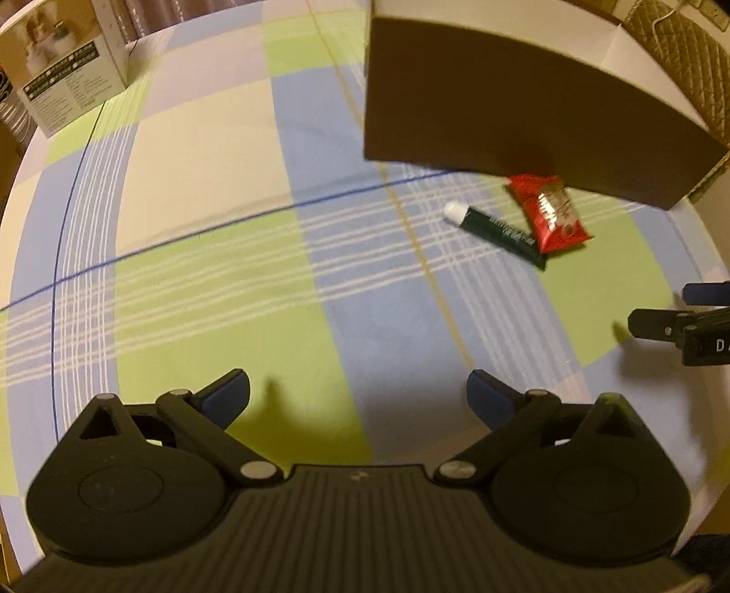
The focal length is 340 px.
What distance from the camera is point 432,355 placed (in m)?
0.190

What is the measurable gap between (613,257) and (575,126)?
112 mm

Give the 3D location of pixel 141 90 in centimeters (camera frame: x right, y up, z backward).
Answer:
(-26.0, 23.9, -29.3)

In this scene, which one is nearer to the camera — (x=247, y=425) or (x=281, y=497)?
(x=281, y=497)

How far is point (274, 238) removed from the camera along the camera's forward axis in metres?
0.219

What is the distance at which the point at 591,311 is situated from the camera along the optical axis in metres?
0.203

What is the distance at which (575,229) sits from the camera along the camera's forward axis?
0.674 ft

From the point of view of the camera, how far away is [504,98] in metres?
0.176

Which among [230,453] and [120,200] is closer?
[230,453]

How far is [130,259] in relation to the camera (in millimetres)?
210

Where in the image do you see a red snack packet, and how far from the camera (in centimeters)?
(550,212), 20.8 centimeters

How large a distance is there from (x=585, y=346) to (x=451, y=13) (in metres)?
0.387

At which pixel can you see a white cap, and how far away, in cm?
(456,212), 21.7 cm

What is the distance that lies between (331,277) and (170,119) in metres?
0.240

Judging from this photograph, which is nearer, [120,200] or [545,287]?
[545,287]

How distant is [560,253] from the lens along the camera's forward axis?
220 millimetres

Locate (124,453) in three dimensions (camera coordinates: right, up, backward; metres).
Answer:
(-0.051, -0.036, -0.055)

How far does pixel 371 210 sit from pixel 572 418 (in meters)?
0.183

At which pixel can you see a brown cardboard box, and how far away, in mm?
(516, 114), 187 mm

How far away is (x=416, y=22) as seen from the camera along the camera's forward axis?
0.443ft
